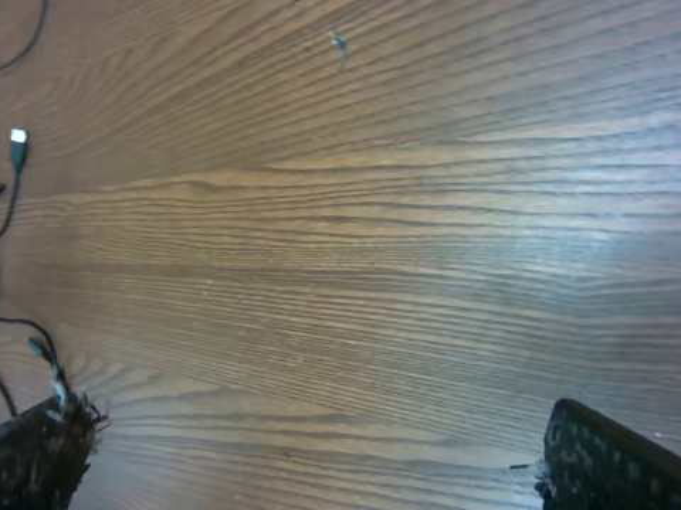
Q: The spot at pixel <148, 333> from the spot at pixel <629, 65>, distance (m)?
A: 0.380
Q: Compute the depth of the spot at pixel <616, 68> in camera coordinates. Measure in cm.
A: 21.1
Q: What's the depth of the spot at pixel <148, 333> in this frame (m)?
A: 0.392
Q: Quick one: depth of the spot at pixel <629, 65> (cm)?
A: 20.8
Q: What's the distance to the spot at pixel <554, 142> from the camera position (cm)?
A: 22.5
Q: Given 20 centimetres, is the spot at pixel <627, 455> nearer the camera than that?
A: yes
